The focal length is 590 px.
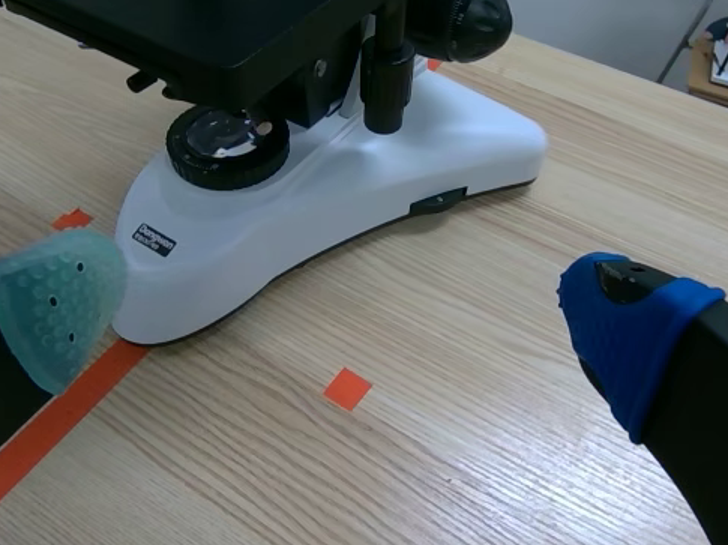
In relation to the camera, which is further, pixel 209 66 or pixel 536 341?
pixel 536 341

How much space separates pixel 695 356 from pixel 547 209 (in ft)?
1.106

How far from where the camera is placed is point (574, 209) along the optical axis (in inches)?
15.99

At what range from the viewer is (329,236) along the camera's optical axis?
1.146 ft

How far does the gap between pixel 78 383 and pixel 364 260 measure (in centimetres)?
17.5

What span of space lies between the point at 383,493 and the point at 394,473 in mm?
11

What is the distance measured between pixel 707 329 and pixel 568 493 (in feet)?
0.777

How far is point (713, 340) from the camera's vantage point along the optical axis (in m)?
0.078

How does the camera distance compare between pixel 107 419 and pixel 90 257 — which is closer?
pixel 90 257

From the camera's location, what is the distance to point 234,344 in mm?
335

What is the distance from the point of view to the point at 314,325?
0.344 meters

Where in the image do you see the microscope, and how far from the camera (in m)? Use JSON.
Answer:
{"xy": [332, 204], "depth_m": 0.335}

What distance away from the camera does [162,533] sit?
27.4cm

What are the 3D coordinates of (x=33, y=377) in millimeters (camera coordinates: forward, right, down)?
(97, -54, 17)

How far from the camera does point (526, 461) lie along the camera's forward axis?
0.297 metres

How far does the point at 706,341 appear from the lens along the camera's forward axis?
0.263 feet

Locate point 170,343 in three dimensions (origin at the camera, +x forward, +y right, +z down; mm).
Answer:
(334, -108, 39)

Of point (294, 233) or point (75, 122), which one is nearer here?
point (294, 233)
